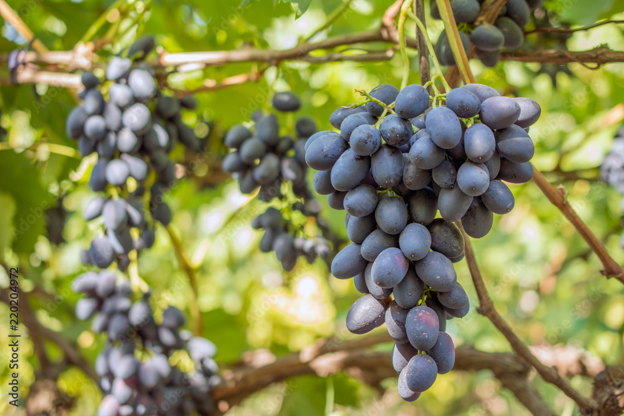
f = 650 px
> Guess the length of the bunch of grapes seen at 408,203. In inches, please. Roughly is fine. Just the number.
8
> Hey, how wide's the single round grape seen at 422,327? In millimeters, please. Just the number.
21
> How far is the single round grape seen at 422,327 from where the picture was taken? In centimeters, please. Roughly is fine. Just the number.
40
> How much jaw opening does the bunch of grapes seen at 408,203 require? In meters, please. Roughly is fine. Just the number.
0.12
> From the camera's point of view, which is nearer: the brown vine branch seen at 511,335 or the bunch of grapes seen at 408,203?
bunch of grapes
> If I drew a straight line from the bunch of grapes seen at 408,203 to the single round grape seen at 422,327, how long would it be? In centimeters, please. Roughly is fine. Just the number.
8
